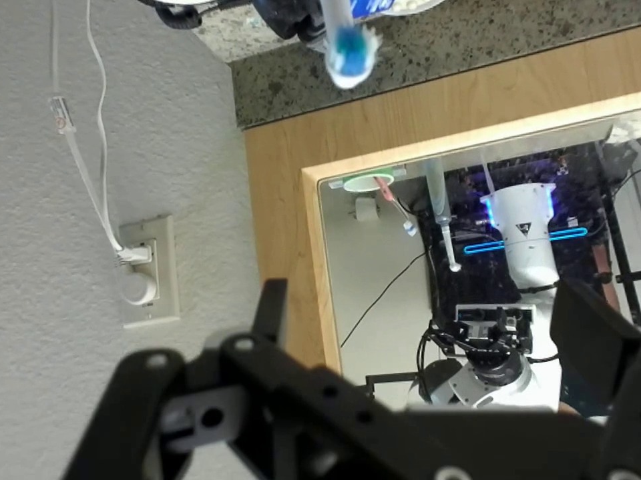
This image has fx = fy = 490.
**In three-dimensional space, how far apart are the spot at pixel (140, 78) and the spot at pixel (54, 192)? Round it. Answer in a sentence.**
Measured in 3D, the distance from the spot at pixel (140, 78) to the spot at pixel (54, 192) is 7 inches.

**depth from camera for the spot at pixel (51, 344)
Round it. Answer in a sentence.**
The distance from the camera to the spot at pixel (51, 344) is 23 inches.

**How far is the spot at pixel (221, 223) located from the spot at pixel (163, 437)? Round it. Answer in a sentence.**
The real-world distance between the spot at pixel (221, 223) and the spot at pixel (163, 437) is approximately 17 inches.

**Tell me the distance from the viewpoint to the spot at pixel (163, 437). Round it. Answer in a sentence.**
The spot at pixel (163, 437) appears at a camera distance of 4 inches.

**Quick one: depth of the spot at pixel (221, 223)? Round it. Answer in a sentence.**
The range from the camera to the spot at pixel (221, 223) is 20 inches.

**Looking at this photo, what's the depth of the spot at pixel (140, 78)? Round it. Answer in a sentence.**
Seen from the camera, the spot at pixel (140, 78) lies at a depth of 23 inches.

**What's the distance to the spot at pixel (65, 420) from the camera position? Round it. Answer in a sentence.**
The distance between the lens and the spot at pixel (65, 420) is 22 inches.

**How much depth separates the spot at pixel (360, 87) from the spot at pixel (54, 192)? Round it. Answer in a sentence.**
Relative to the spot at pixel (360, 87), the spot at pixel (54, 192) is further back by 6 inches.

